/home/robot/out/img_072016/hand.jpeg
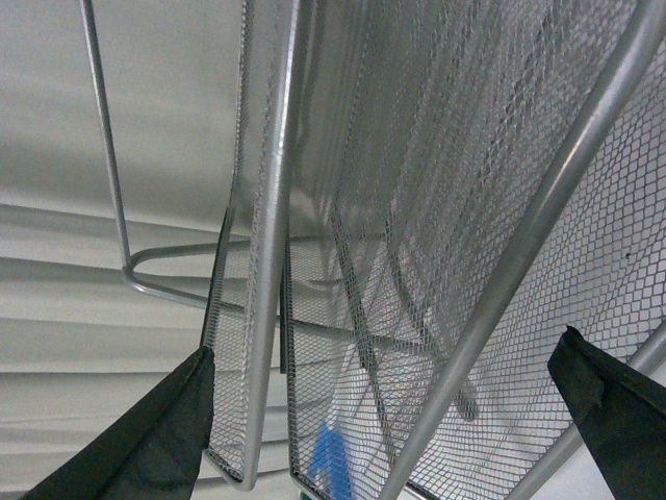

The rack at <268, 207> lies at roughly 110 mm from the camera.
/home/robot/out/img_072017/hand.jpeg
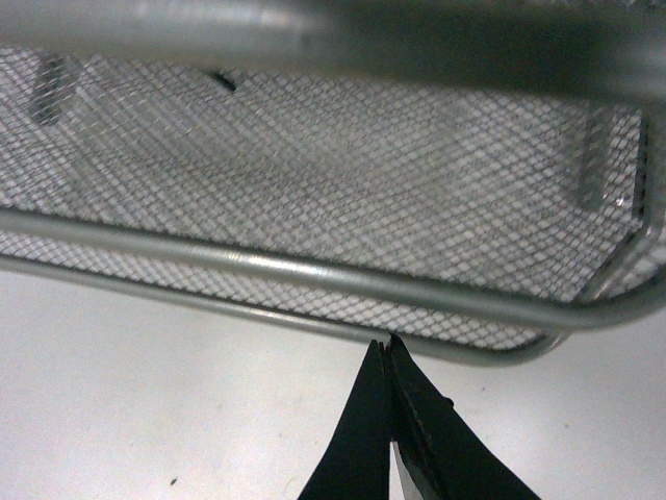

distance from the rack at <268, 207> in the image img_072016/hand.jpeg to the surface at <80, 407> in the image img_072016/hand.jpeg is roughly 663 mm
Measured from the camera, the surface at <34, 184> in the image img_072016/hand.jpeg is 410 mm away.
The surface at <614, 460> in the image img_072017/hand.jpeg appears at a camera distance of 157 mm.
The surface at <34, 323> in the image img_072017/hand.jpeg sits 210 mm from the camera.
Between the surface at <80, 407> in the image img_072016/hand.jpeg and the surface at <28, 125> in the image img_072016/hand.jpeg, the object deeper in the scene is the surface at <80, 407> in the image img_072016/hand.jpeg.
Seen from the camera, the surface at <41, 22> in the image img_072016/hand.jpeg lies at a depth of 344 mm.
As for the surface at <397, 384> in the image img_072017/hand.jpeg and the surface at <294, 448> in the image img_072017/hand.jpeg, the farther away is the surface at <294, 448> in the image img_072017/hand.jpeg.
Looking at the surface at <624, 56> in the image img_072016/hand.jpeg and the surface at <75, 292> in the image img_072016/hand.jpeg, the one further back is the surface at <75, 292> in the image img_072016/hand.jpeg.
